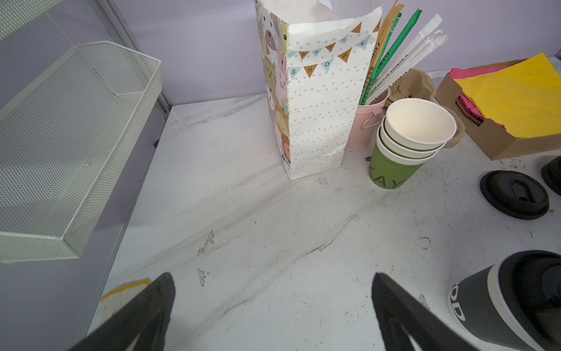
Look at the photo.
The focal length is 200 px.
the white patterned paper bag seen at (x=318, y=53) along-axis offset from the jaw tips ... 20 centimetres
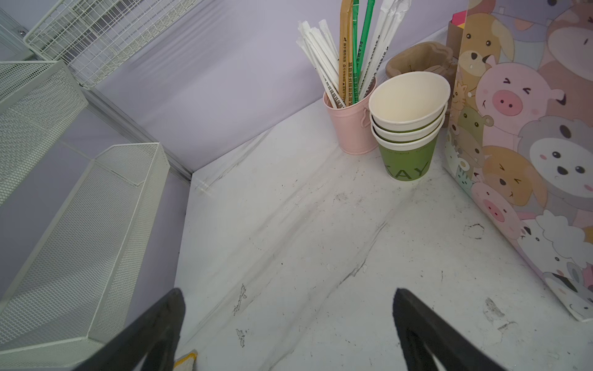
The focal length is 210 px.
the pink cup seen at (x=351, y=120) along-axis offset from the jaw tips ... 31 centimetres
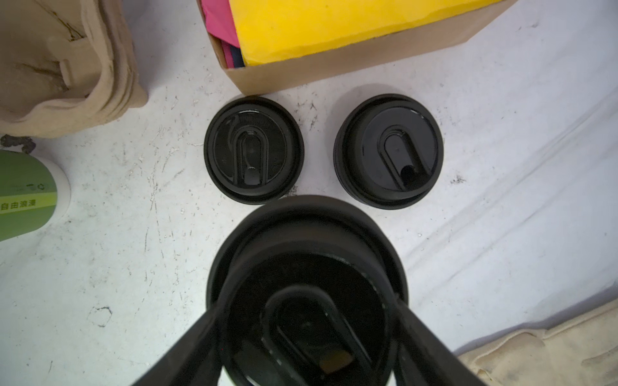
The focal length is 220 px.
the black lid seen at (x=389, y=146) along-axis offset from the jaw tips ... 10 centimetres
